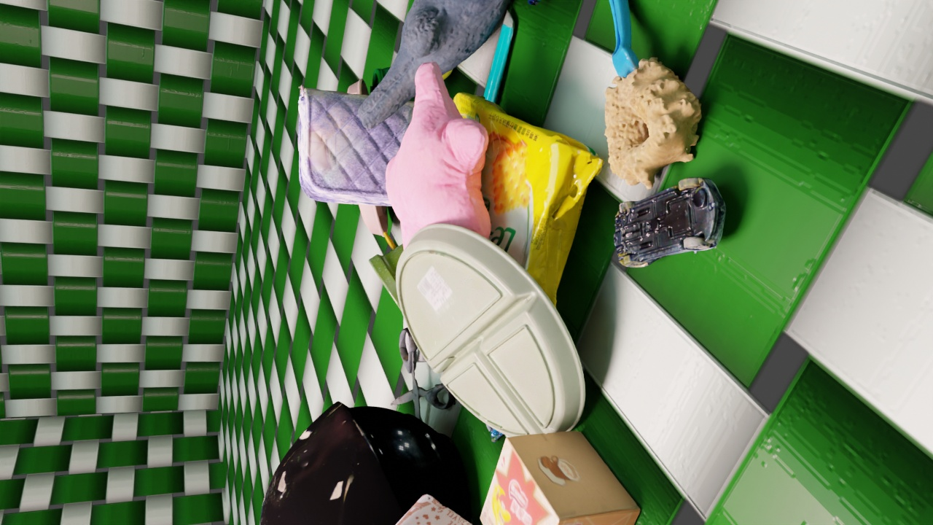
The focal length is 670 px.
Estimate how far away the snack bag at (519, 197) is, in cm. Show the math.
Opposite edges: (592, 151), (544, 293)
Real span ≈ 14.6 cm
Span in the image = √((592 - 544)² + (293 - 151)²) = 150 px
Distance from the camera = focal length × real span / span in the image = 670 × 14.6 / 150 = 65.2 cm
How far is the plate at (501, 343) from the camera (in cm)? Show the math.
Opposite edges: (414, 236), (568, 431)
Real span ≈ 22.8 cm
Span in the image = √((568 - 414)² + (431 - 236)²) = 248 px
Distance from the camera = focal length × real span / span in the image = 670 × 22.8 / 248 = 61.6 cm
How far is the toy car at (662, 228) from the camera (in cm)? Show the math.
Opposite edges: (613, 236), (725, 206)
Real span ≈ 8.3 cm
Span in the image = √((725 - 613)² + (236 - 206)²) = 116 px
Distance from the camera = focal length × real span / span in the image = 670 × 8.3 / 116 = 47.9 cm
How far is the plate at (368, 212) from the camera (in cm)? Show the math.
Opposite edges: (352, 83), (377, 235)
Real span ≈ 22.5 cm
Span in the image = √((377 - 352)² + (235 - 83)²) = 154 px
Distance from the camera = focal length × real span / span in the image = 670 × 22.5 / 154 = 97.9 cm
